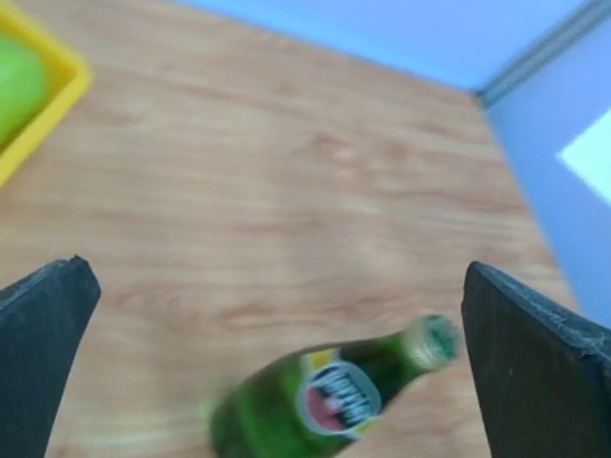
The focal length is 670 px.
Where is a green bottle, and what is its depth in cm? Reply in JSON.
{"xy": [310, 403], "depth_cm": 37.3}
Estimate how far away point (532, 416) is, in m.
0.108
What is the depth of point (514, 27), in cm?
93.5
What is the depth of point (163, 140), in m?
0.567
